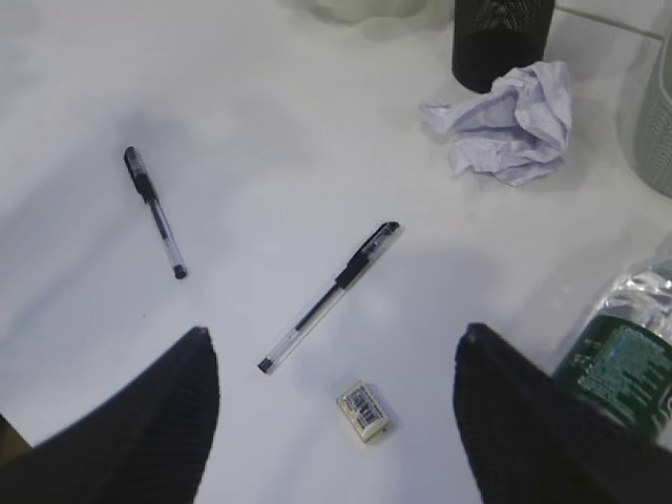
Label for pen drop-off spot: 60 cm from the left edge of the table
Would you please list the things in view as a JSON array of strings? ["pen", "pen", "small white block with a barcode", "crumpled paper", "black cylindrical container", "grey textured container", "clear bottle with a green label", "pale green object at the top edge"]
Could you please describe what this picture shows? A white tabletop is seen from above with two pens, a small white block with a barcode, crumpled paper, a clear bottle with a green label and some containers, with dark gripper fingers at the bottom edge.
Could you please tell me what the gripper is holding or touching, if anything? The gripper does not appear to be holding anything.
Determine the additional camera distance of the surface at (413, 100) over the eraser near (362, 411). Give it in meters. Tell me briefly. Approximately 0.14 m.
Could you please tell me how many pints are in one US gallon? 8 pints
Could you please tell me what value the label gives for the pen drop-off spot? 60 cm
